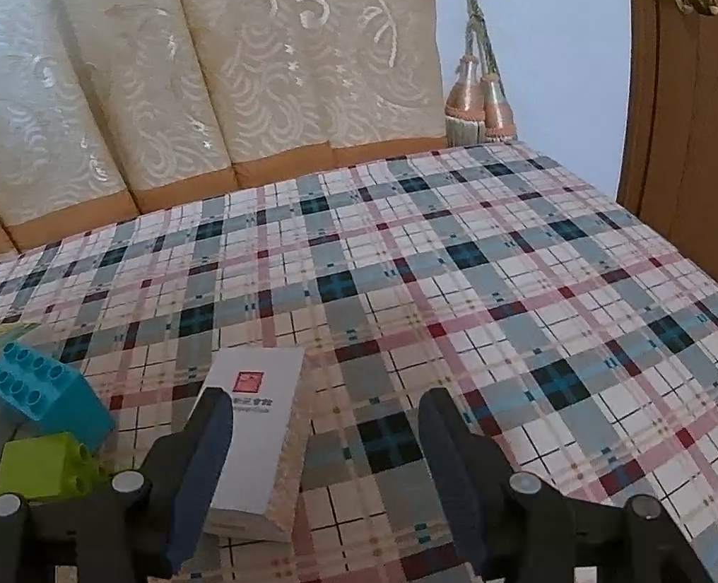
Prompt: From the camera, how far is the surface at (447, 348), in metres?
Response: 0.207 metres

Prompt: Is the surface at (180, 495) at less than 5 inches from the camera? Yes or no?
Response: yes

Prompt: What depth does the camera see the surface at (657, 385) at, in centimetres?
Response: 17.0 centimetres

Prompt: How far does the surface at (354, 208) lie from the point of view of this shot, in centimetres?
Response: 32.7 centimetres

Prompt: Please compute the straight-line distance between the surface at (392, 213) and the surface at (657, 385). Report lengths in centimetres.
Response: 21.4 centimetres

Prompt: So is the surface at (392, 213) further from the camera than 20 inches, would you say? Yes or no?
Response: no

